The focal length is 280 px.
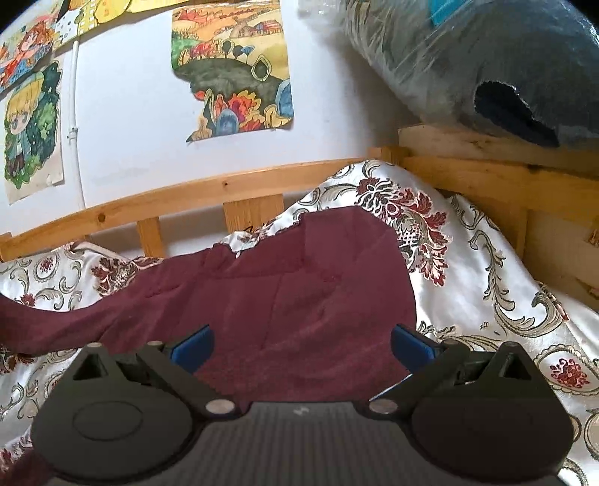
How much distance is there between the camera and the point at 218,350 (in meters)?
0.279

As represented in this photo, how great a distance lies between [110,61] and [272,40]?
39.1cm

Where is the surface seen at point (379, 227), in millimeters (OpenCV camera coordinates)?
(95, -42, 339)

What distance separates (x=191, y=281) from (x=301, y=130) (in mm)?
392

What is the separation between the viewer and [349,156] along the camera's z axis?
0.591m

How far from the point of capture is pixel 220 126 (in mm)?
524

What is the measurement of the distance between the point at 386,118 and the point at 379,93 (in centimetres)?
6.4

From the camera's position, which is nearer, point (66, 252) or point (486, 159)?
point (486, 159)

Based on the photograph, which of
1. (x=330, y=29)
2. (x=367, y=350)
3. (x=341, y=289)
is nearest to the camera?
(x=367, y=350)

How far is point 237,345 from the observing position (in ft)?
0.931

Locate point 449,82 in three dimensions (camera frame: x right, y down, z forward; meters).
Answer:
(0.178, -0.219, 0.254)

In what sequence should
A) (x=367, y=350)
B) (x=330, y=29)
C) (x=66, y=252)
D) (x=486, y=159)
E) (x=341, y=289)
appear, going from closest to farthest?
(x=367, y=350) → (x=341, y=289) → (x=486, y=159) → (x=66, y=252) → (x=330, y=29)

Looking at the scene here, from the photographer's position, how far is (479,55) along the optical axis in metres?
0.183

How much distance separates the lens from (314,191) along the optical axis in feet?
1.517

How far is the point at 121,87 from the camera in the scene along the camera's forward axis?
0.439 m

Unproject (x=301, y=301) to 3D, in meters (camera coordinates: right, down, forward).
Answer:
(-0.002, 0.045, 0.308)

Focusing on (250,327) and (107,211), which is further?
(107,211)

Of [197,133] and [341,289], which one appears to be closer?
[341,289]

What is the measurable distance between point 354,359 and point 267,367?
0.083 m

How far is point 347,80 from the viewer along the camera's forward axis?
53.2 centimetres

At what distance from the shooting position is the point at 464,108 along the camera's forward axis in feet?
0.850

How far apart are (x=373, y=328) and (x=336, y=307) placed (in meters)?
0.043

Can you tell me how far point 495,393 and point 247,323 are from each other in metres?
0.281
